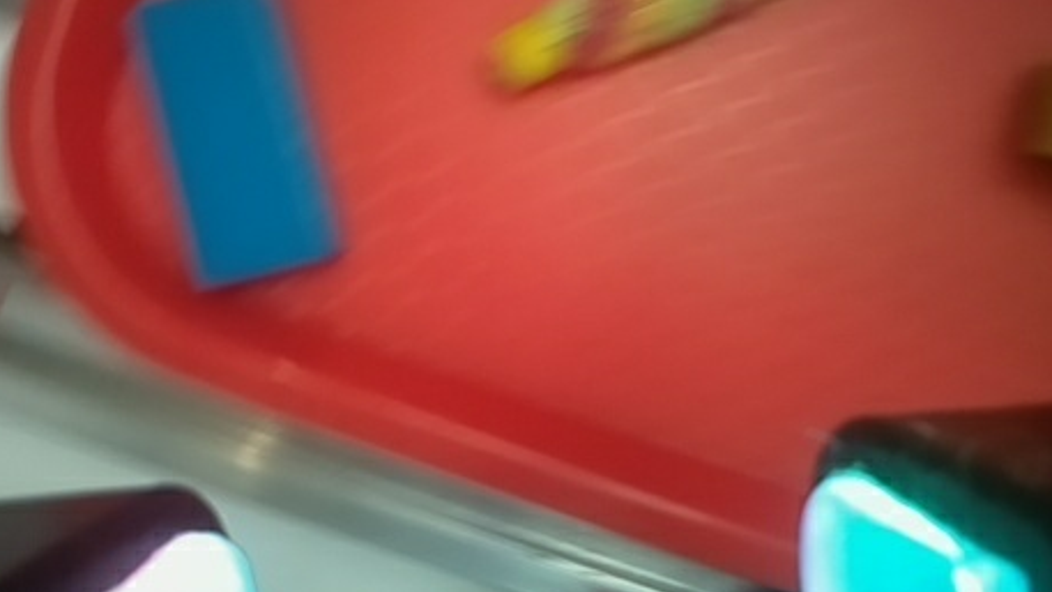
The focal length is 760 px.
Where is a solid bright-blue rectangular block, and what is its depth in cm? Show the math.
Pixel: (212, 42)
Opposite edges: (169, 147), (306, 113)
Span in the image = sqrt((306 - 169)**2 + (147 - 113)**2) = 141 px
Physical span ~ 3.0 cm
Distance = focal length * physical span / span in the image = 760 * 3.0 / 141 = 16.2 cm
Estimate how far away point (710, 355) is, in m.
0.182
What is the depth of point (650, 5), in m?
0.175
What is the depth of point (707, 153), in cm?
18.3
